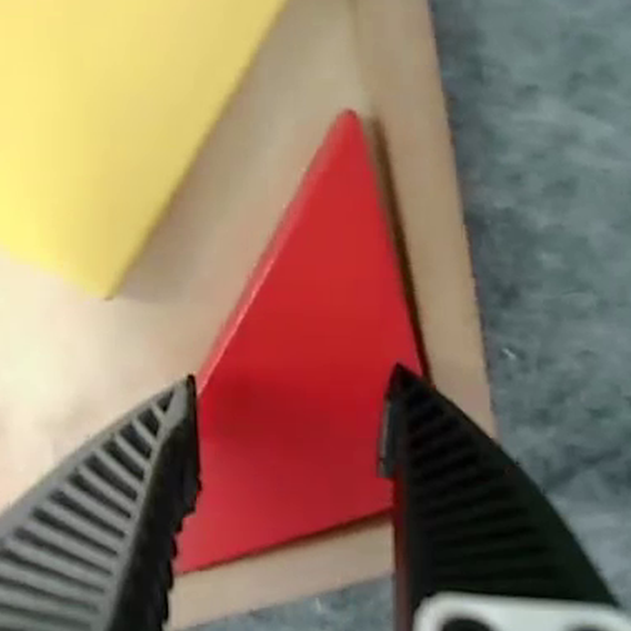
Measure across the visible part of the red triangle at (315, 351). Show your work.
Real size: about 7.4 cm
Endpoints: (270, 548), (365, 138)
Size in the image = sqrt((365 - 270)^2 + (548 - 138)^2) = 421 px
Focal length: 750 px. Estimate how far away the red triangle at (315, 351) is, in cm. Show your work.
Depth = focal length * real size / size in the image = 750 * 7.4 / 421 = 13.2 cm
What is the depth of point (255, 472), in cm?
13.3
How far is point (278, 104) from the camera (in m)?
0.13
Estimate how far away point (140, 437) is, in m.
0.11
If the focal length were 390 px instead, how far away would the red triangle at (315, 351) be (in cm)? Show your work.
Depth = focal length * real size / size in the image = 390 * 7.4 / 421 = 6.9 cm
